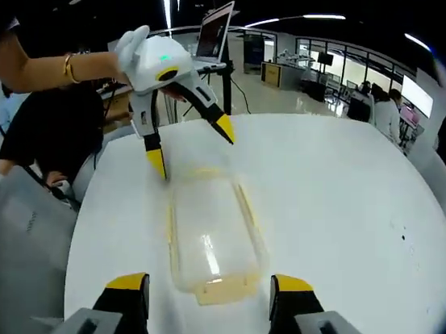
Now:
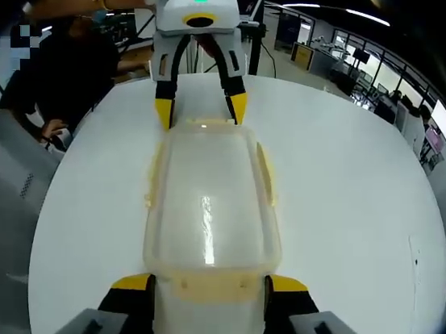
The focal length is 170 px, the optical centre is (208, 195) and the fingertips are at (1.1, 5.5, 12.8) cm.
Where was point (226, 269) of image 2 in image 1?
[229, 274]
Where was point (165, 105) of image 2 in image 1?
[156, 155]
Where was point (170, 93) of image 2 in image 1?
[157, 143]
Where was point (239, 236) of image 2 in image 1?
[235, 251]
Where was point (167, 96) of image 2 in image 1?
[155, 147]
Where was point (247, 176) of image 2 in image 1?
[235, 209]
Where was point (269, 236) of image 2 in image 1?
[258, 248]
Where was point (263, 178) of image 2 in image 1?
[246, 210]
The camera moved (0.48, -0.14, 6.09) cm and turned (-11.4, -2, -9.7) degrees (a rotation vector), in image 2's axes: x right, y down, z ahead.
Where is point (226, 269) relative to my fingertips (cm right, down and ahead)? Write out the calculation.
Same point in image 1: (229, 274)
Lens distortion: too large to triangulate
Estimated depth ≈ 12.6 cm
Right of the camera ≈ 1.4 cm
Down from the camera ≈ 5.8 cm
Offset = (right, down, depth) - fingertips = (1.4, 5.8, 12.6) - (1.1, 5.5, 12.8) = (0.3, 0.3, -0.2) cm
Between the fingers? yes
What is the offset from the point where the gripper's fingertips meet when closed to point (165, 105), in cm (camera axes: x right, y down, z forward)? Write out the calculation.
Same point in image 1: (156, 155)
Lens distortion: too large to triangulate
Estimated depth ≈ 17.7 cm
Right of the camera ≈ -5.1 cm
Down from the camera ≈ -10.7 cm
Offset = (right, down, depth) - fingertips = (-5.1, -10.7, 17.7) - (1.1, 5.5, 12.8) = (-6.2, -16.2, 4.9) cm
Between the fingers? no
